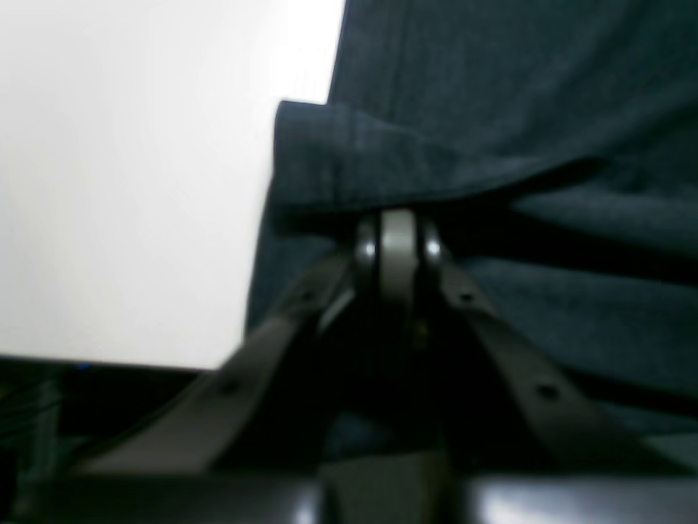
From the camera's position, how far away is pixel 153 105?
0.139 m

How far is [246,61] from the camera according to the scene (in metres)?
0.142

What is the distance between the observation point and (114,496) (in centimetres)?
3.9

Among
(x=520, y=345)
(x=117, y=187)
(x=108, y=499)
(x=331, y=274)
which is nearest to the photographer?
(x=108, y=499)

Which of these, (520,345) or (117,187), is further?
(117,187)

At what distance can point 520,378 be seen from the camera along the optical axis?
0.202 feet

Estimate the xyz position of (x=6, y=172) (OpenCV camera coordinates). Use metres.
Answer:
(-0.109, -0.028, 0.137)

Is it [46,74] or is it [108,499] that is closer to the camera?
[108,499]

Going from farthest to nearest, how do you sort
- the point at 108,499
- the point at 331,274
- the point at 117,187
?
1. the point at 117,187
2. the point at 331,274
3. the point at 108,499

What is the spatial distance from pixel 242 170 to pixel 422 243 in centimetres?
6.8

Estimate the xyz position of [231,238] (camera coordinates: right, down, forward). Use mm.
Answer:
(-37, -8, 131)

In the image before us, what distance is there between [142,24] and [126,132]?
40 mm

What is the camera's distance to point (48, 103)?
0.140 m

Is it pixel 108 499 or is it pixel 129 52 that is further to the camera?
pixel 129 52

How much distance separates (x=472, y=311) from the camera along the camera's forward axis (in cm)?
8.1

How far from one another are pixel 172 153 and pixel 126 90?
0.091ft

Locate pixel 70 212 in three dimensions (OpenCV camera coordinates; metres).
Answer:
(-0.087, -0.016, 0.134)

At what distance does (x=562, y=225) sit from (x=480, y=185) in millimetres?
32

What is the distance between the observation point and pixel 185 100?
13.9cm

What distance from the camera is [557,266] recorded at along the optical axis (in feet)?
0.432

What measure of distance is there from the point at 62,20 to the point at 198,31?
4.6 cm

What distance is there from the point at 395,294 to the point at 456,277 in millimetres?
16

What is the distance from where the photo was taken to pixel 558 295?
130 millimetres
